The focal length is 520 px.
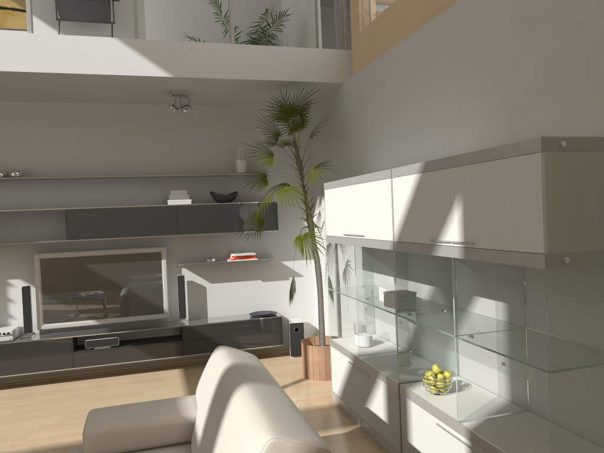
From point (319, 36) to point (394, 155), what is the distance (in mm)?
1598

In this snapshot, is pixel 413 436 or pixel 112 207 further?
pixel 112 207

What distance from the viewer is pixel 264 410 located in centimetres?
179

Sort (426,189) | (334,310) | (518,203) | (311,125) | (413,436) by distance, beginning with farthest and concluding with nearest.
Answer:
(311,125) → (334,310) → (413,436) → (426,189) → (518,203)

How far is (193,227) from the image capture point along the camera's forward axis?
520cm

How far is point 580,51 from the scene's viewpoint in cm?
218

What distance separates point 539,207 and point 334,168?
327 centimetres

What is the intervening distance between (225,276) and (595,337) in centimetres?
413

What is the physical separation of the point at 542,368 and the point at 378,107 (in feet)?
8.60

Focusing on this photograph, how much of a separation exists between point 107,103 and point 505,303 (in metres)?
4.29

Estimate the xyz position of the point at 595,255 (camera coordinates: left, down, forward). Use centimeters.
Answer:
(-109, 11, 193)

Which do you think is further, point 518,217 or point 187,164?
point 187,164

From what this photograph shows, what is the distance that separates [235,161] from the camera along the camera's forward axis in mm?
5610

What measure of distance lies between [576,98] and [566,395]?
3.98ft

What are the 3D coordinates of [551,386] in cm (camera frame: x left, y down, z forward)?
(-90, 58, 189)

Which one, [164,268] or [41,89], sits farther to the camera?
[164,268]

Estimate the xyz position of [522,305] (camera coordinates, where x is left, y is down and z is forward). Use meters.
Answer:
(-1.08, 0.39, 2.57)

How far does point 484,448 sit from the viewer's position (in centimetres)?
228

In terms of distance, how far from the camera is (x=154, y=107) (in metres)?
5.37

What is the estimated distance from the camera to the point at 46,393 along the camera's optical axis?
4.70 metres

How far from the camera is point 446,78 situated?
315cm

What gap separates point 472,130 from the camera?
2.92m

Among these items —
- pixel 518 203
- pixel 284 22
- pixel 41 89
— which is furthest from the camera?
pixel 284 22
